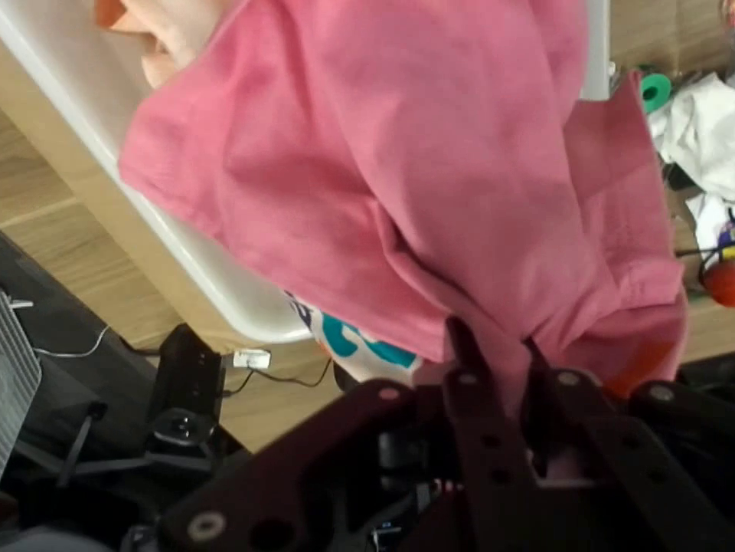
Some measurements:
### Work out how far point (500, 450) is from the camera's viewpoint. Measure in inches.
Point (500, 450) sits about 3.7 in away.

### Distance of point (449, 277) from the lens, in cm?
The depth is 15.8 cm.

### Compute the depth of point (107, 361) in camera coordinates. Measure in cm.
I'd estimate 238.4 cm.

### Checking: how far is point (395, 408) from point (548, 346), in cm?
Straight line: 6.1 cm.

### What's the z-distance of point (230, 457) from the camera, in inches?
Approximately 134.2 in.

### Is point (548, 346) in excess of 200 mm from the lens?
no

